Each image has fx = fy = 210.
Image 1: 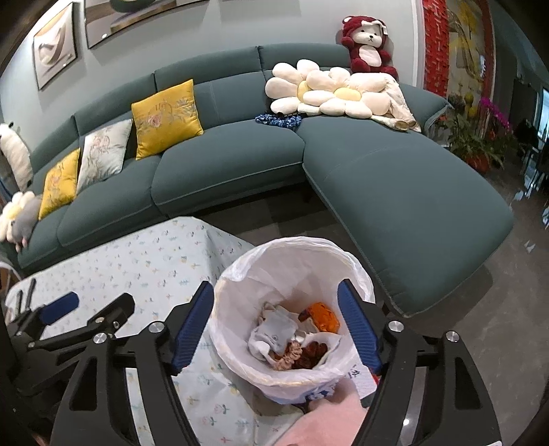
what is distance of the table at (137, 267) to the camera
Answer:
Close to 41.4 cm.
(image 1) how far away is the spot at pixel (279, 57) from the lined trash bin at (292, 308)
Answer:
I get 148.8 cm.
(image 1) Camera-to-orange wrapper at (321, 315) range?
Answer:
The orange wrapper at (321, 315) sits about 44.3 cm away.
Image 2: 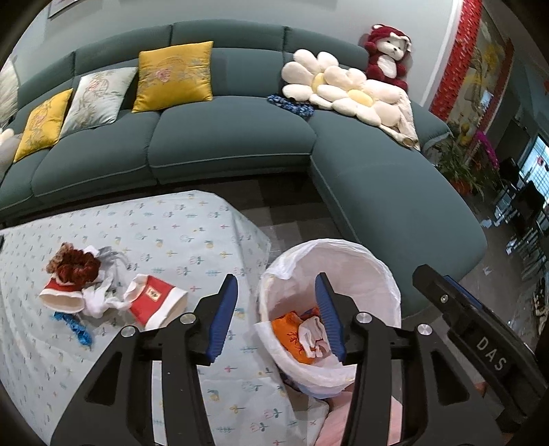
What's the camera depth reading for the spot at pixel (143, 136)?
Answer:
69.4 cm or so.
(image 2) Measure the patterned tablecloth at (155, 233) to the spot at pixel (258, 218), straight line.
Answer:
Somewhere around 67.5 cm.
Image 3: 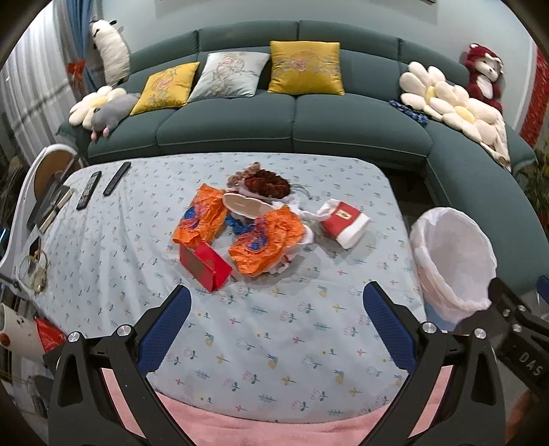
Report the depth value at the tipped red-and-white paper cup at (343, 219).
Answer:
The camera is 37.2 cm from the tipped red-and-white paper cup at (343, 219).
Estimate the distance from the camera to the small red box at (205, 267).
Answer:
Roughly 30.1 cm.
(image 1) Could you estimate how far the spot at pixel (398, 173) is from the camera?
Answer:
Depth: 61.4 cm.
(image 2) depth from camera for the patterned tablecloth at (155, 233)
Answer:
The patterned tablecloth at (155, 233) sits about 36.4 cm away.
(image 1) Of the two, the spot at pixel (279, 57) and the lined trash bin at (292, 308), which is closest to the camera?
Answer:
The lined trash bin at (292, 308) is the nearer one.
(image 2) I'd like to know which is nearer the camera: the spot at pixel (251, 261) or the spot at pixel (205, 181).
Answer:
The closer one is the spot at pixel (251, 261).
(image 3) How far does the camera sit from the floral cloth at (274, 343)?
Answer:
I'd estimate 26.9 cm.
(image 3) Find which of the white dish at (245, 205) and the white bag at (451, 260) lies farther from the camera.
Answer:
The white bag is the farther one.
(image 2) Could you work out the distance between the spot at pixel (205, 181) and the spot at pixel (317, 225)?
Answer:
It's about 65.4 cm.
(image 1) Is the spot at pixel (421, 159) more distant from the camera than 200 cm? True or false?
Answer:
false
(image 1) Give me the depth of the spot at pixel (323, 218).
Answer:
Close to 109.2 cm.
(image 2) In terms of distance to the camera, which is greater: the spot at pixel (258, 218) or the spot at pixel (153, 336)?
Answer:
The spot at pixel (258, 218) lies farther out.
